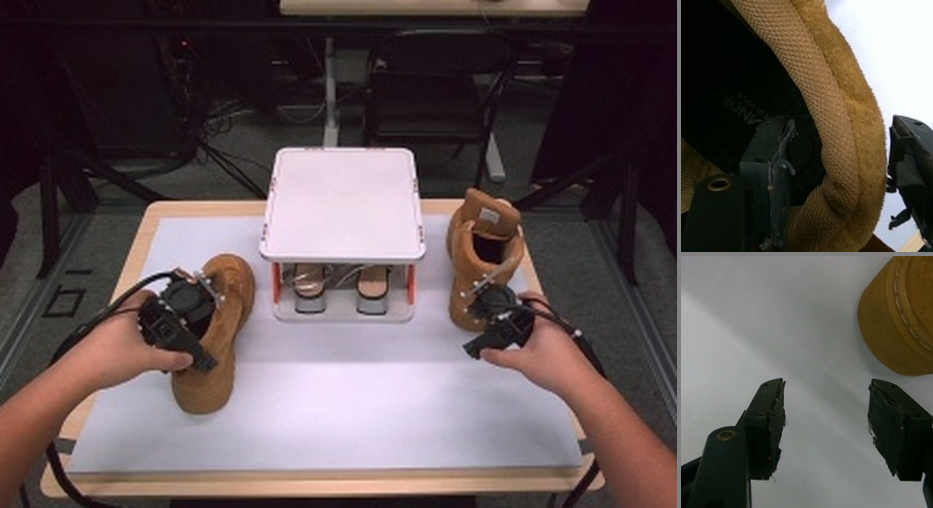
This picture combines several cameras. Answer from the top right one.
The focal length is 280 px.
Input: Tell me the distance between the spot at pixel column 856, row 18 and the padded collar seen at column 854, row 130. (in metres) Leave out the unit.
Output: 0.155
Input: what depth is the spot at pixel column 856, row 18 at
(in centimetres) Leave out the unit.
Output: 20.3
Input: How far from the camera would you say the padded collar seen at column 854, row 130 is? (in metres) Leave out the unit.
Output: 0.072
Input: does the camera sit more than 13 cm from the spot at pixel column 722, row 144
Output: Yes
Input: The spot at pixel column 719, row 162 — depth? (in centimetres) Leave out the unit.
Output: 16.5
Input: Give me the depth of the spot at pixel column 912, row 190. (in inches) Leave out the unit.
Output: 3.2
